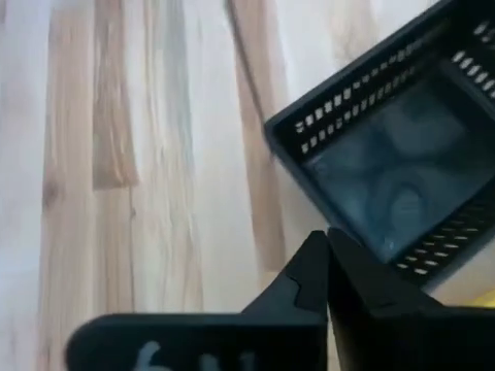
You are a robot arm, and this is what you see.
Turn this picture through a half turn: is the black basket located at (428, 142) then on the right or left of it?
left
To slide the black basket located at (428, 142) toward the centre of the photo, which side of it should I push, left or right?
right
